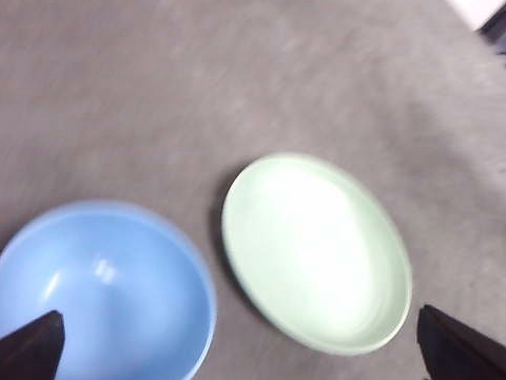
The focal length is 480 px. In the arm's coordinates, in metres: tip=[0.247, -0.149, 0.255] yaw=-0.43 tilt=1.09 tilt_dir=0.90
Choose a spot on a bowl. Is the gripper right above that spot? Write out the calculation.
Bowl: pixel (103, 306)
Going straight down, the gripper lands: below the image
Error right in the image ≈ -0.014 m
Error up in the image ≈ 0.104 m
Image right, in the arm's axes = (cos(yaw), sin(yaw)) = (cos(-0.43), sin(-0.43)) = (0.909, -0.417)
Image up, in the arm's axes = (-sin(yaw), cos(yaw)) = (0.417, 0.909)
Move = error right × image right + error up × image up = -0.014 × (0.909, -0.417) + 0.104 × (0.417, 0.909) = (0.031, 0.100) m
Goal = tip + move = (0.247, -0.149) + (0.031, 0.100) = (0.278, -0.049) m
Length of the move = √(0.031² + 0.100²) = 0.105 m
Lined up (within 0.02 m)? 0.105 ≥ 0.02, so no
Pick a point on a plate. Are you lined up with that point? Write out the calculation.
Plate: pixel (314, 253)
Going straight down, the gripper lands: below the image
Error right in the image ≈ 0.169 m
Error up in the image ≈ 0.197 m
Image right, in the arm's axes = (cos(yaw), sin(yaw)) = (cos(-0.43), sin(-0.43)) = (0.909, -0.417)
Image up, in the arm's axes = (-sin(yaw), cos(yaw)) = (0.417, 0.909)
Move = error right × image right + error up × image up = 0.169 × (0.909, -0.417) + 0.197 × (0.417, 0.909) = (0.236, 0.109) m
Goal = tip + move = (0.247, -0.149) + (0.236, 0.109) = (0.483, -0.040) m
Length of the move = √(0.236² + 0.109²) = 0.260 m
Lined up (within 0.02 m)? 0.260 ≥ 0.02, so no
